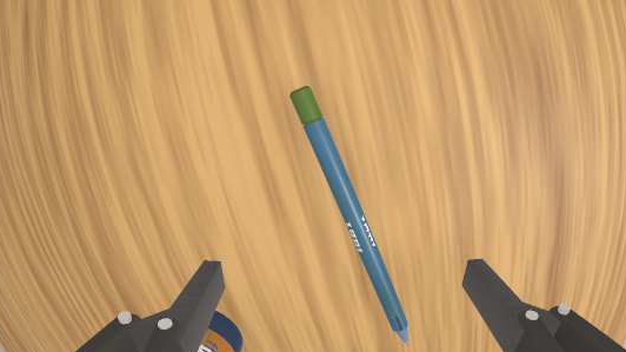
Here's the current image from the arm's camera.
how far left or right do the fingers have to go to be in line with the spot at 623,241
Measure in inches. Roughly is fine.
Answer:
Centering the tool tip on the spot at 623,241 calls for a sideways translation of 7in to the right.
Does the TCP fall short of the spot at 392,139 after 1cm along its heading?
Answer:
yes
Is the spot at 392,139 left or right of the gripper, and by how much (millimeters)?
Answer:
The lateral move that lines the hand up with the spot at 392,139 is 20mm to the right.
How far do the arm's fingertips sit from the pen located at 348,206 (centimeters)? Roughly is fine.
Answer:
The distance from the fingertips to the pen located at 348,206 is 3cm.
